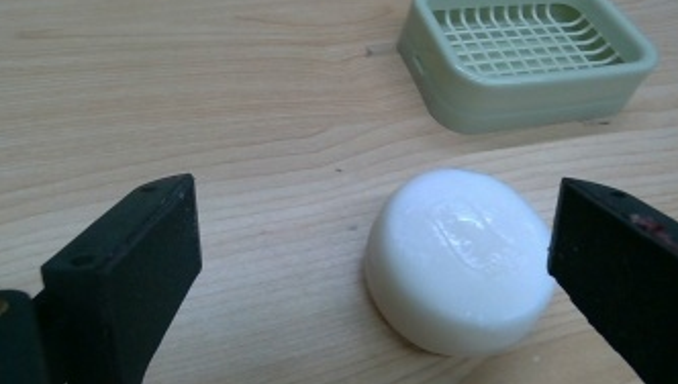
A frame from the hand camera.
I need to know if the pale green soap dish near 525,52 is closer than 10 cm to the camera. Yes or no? no
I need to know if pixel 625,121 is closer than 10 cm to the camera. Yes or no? no
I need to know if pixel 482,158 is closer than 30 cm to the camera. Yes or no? yes
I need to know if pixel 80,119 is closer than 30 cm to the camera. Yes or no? yes
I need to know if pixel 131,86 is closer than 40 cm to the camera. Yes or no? yes
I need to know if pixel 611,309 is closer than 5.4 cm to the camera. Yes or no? no
